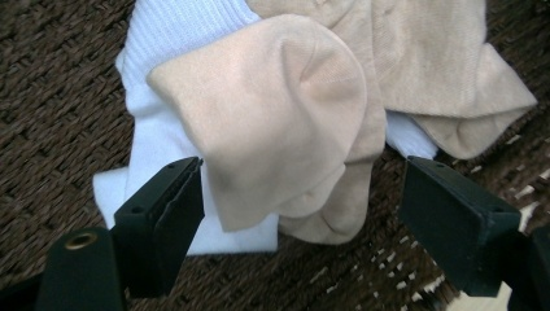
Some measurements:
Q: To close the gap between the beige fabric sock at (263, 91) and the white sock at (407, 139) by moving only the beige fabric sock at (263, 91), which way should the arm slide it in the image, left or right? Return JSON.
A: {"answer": "right"}
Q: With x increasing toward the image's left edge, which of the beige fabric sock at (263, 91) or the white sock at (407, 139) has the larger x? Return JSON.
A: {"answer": "the beige fabric sock"}
